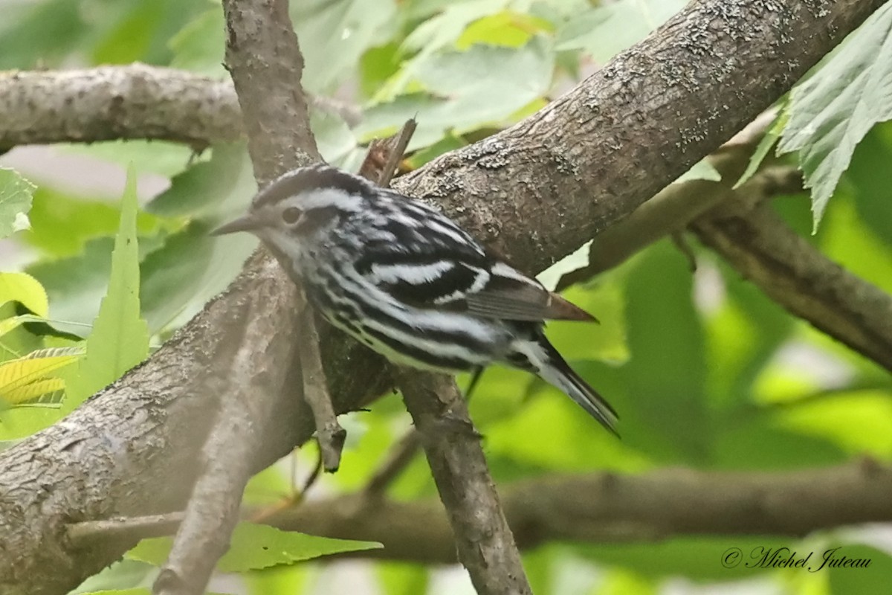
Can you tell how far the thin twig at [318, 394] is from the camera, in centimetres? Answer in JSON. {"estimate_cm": 37.8}
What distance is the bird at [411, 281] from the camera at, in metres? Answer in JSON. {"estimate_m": 0.444}
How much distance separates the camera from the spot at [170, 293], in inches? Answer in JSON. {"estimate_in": 18.7}
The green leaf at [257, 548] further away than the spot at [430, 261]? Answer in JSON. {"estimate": false}
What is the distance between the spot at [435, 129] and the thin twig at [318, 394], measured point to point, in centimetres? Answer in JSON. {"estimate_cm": 14.7}
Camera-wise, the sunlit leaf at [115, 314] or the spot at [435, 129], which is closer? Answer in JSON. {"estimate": "sunlit leaf at [115, 314]"}
